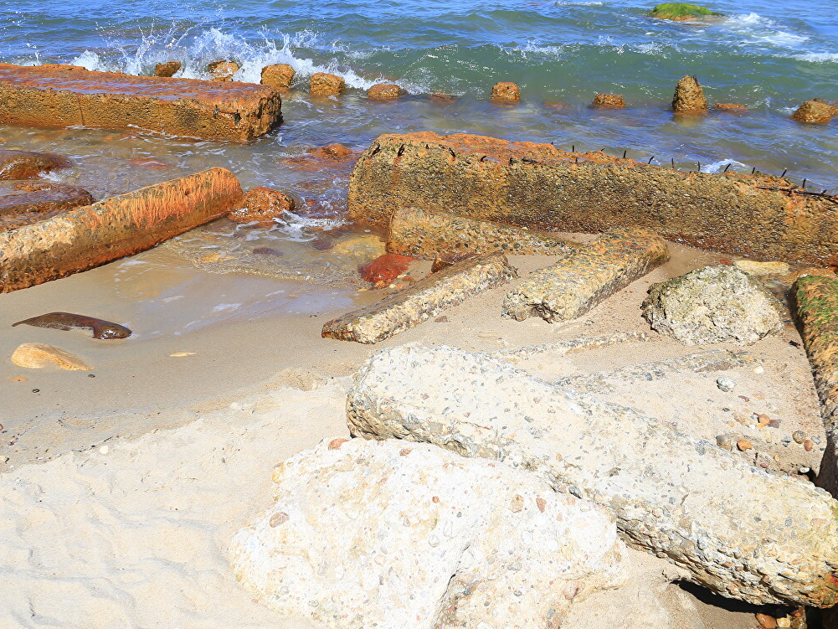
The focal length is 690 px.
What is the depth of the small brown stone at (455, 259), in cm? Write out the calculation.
Opposite edges: (431, 271), (476, 252)
Physical size ≈ 34.7 cm
Size in the image = √((476 - 431)² + (271 - 252)²) = 49 px
Depth = focal length · physical size / size in the image = 690 · 34.7 / 49 = 488.6 cm
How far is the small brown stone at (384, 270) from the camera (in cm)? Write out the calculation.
Opposite edges: (367, 281), (413, 257)
Physical size ≈ 36.7 cm
Size in the image = √((413 - 367)² + (281 - 257)²) = 52 px
Depth = focal length · physical size / size in the image = 690 · 36.7 / 52 = 487.0 cm
